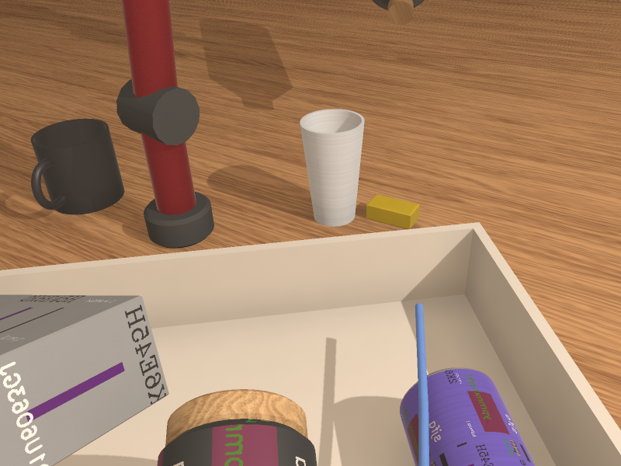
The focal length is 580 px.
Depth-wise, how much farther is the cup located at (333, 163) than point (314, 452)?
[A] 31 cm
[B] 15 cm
[A]
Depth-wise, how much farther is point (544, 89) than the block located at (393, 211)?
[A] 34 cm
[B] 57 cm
[A]
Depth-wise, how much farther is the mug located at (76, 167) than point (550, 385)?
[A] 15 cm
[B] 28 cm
[B]
